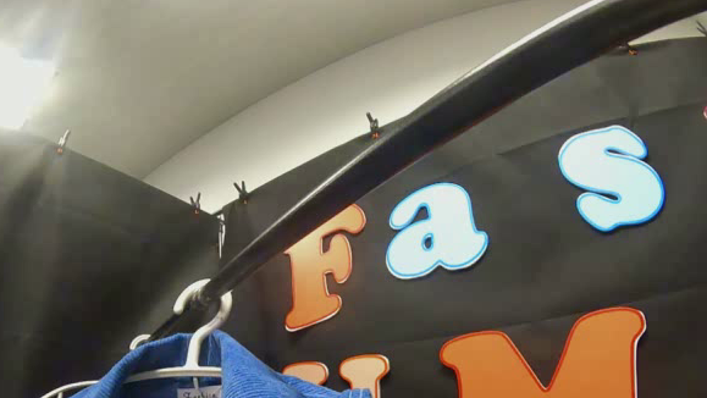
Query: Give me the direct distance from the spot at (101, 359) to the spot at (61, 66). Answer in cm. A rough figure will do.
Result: 230
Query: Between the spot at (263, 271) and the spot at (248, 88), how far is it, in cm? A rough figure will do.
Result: 182
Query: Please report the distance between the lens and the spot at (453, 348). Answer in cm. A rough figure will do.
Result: 64
